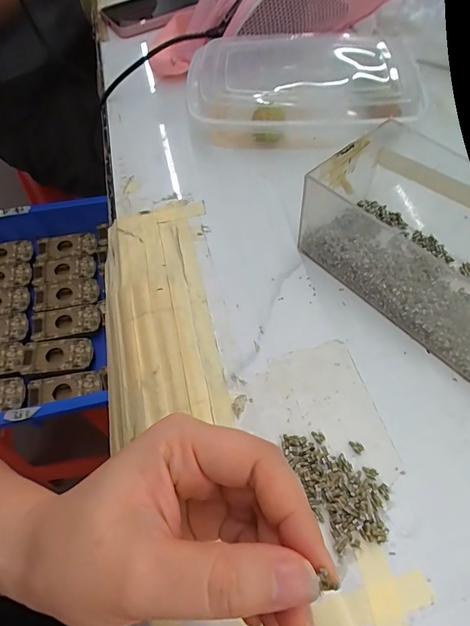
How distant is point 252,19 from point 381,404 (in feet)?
1.30

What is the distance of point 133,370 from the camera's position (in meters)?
0.26

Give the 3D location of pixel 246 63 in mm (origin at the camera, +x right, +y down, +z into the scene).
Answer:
(11, -240, 379)

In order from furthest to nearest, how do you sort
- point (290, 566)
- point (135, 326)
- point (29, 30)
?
1. point (29, 30)
2. point (135, 326)
3. point (290, 566)

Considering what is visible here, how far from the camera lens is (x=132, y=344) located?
0.27 m

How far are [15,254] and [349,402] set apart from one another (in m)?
0.63

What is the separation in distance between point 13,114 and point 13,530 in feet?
2.52

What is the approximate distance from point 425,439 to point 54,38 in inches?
30.57

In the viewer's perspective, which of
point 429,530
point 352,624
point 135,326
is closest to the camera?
point 352,624

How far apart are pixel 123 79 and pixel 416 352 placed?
0.39 meters

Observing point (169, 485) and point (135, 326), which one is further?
point (135, 326)

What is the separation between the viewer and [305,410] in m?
0.24

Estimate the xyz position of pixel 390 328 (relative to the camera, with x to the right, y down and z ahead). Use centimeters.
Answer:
(10.8, 1.0, 27.2)

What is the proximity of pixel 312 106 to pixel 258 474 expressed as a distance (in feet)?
1.05

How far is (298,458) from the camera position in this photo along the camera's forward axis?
0.741 ft

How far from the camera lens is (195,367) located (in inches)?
10.09

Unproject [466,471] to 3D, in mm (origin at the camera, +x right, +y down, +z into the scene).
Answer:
(132, 90, 223)

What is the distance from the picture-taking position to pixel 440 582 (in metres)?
0.20

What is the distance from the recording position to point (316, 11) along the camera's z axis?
436 mm

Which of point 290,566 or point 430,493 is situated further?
point 430,493

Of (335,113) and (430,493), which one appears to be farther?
(335,113)

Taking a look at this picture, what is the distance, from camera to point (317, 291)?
29.1 cm

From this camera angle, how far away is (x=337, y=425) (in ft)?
0.79
